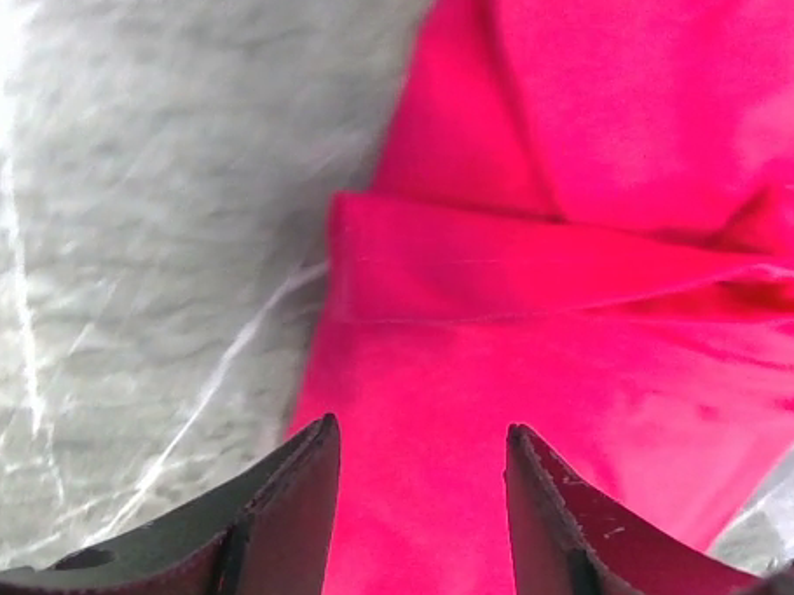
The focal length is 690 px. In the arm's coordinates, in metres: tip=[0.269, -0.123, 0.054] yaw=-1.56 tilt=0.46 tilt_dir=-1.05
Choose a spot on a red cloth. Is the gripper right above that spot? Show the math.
Red cloth: pixel (681, 163)
Where the gripper would land: (362, 330)
Offset right in the image ≈ 0.086 m
Offset up in the image ≈ 0.036 m
Image right, in the arm's axes = (cos(yaw), sin(yaw)) = (cos(-1.56), sin(-1.56)) = (0.011, -1.000)
Image up, in the arm's axes = (-sin(yaw), cos(yaw)) = (1.000, 0.011)
Move = offset right * image right + offset up * image up = 0.086 * (0.011, -1.000) + 0.036 * (1.000, 0.011) = (0.037, -0.086) m
Target = tip + move = (0.269, -0.123) + (0.037, -0.086) = (0.306, -0.209) m
Distance to move = sqrt(0.037^2 + (-0.086)^2) = 0.094 m
Lined up (within 0.02 m)? 0.094 >= 0.02, so no
